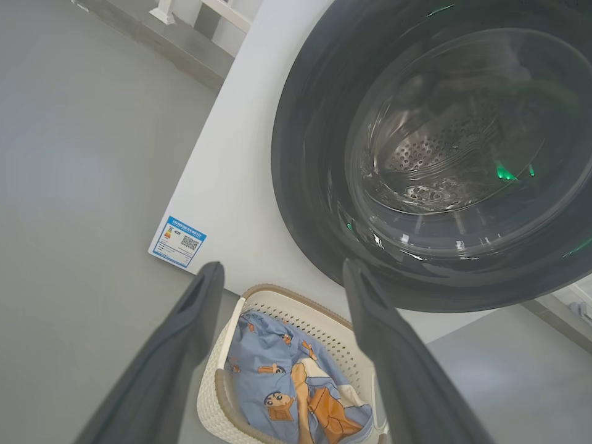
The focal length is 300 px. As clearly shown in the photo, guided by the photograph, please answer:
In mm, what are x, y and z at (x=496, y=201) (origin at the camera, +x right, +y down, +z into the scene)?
(296, -30, 455)

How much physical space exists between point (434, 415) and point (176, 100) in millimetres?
998

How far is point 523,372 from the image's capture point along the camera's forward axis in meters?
1.106

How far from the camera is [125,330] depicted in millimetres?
460

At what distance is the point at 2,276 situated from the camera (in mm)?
406

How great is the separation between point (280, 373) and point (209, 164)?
32.5 centimetres

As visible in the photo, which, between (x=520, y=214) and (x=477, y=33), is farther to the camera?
(x=520, y=214)

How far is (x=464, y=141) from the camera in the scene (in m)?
0.409

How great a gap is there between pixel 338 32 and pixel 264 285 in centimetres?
36.5

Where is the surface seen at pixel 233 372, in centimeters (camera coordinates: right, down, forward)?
(-9.8, 23.6, 48.1)

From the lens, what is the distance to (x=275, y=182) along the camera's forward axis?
0.384 metres

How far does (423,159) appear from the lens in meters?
0.433

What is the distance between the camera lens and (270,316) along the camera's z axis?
541 millimetres

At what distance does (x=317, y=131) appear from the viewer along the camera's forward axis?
0.333 m

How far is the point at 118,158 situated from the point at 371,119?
1.797ft

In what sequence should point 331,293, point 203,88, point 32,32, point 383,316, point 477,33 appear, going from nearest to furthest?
point 383,316
point 477,33
point 331,293
point 32,32
point 203,88

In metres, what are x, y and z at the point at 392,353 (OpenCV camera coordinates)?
(0.024, 0.033, 0.077)

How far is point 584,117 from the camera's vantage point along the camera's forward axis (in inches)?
13.18

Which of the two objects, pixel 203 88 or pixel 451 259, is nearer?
pixel 451 259

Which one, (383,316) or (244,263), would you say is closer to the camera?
(383,316)

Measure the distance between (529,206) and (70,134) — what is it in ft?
2.710

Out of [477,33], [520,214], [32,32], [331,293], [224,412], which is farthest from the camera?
[32,32]

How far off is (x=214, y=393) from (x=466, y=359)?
878 millimetres
